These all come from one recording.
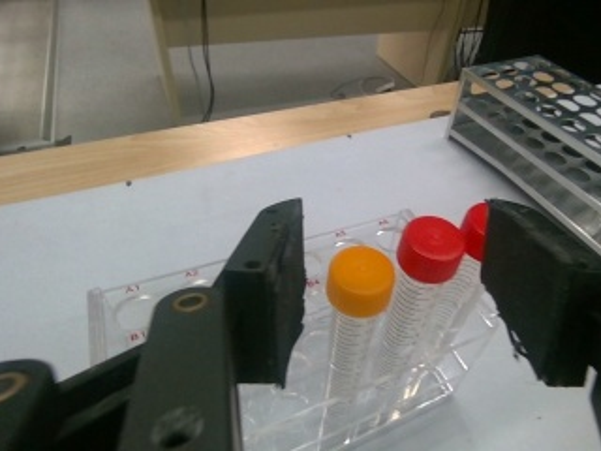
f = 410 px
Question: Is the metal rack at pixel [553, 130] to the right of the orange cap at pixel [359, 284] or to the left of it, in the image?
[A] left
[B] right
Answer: B

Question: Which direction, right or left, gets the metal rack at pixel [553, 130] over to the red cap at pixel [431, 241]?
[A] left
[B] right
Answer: A

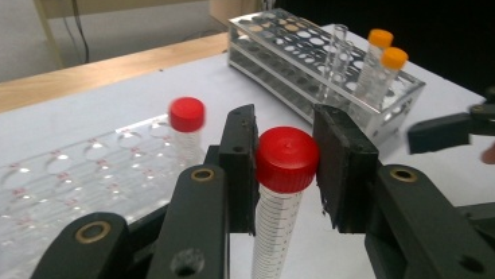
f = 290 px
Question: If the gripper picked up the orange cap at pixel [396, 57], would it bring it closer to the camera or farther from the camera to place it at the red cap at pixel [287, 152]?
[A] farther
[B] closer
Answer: B

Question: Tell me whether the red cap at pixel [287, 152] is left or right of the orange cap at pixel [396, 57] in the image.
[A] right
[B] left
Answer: B

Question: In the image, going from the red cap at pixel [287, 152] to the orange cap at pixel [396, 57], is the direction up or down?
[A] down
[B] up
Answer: B

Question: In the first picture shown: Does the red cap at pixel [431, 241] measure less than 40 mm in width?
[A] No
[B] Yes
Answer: B

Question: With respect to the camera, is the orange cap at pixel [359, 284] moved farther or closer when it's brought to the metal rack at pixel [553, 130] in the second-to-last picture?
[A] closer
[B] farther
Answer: B

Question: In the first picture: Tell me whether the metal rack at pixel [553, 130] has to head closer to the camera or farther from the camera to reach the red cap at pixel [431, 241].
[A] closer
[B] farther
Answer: A

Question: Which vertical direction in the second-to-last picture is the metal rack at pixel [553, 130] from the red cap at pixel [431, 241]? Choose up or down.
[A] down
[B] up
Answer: B

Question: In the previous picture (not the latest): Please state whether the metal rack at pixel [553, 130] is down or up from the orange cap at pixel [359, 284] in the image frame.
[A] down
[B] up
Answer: B

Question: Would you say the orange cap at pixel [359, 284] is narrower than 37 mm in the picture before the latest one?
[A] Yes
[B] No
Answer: A

